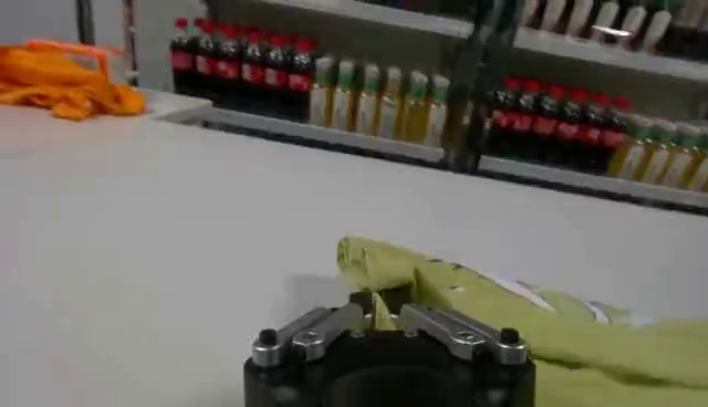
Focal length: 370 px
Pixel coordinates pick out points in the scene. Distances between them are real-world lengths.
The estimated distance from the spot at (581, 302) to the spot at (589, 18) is 105.9 centimeters.
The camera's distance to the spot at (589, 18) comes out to 103.0 centimeters.
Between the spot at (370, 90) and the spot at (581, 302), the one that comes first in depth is the spot at (581, 302).
